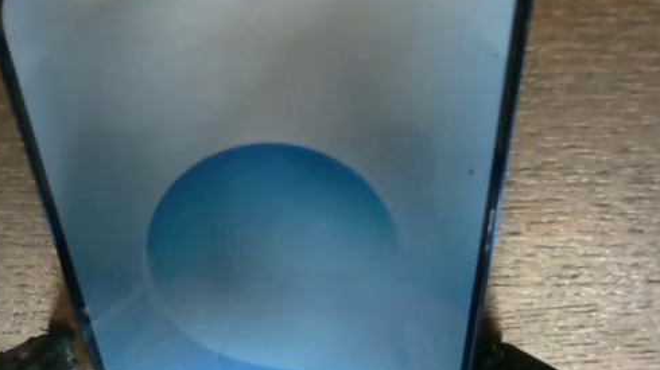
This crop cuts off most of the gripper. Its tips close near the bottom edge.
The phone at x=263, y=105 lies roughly 2 inches from the fingertips.
